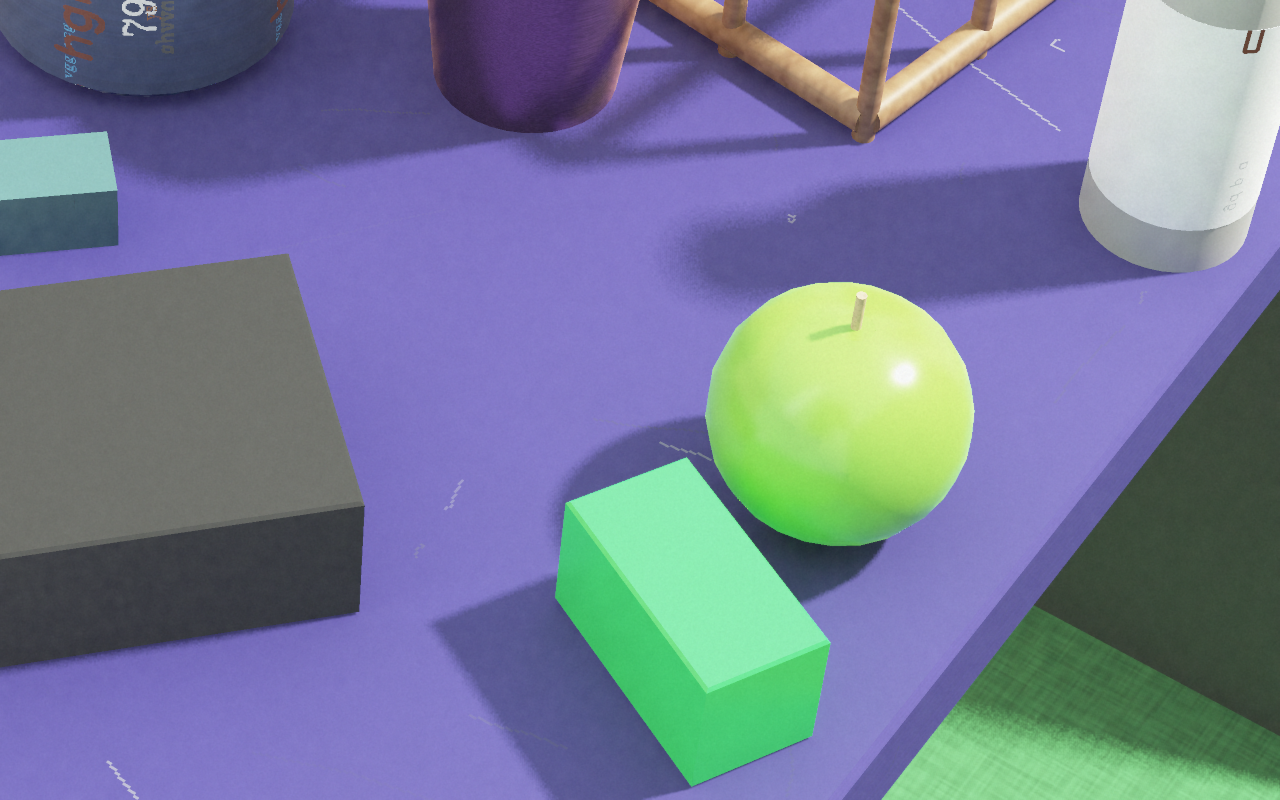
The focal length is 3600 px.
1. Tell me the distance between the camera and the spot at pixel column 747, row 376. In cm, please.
82.2 centimeters
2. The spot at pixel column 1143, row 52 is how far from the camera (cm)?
88.7 centimeters
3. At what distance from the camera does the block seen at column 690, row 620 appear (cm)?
78.7 centimeters
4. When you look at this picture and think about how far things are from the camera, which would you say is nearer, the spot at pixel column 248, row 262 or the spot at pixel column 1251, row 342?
the spot at pixel column 248, row 262
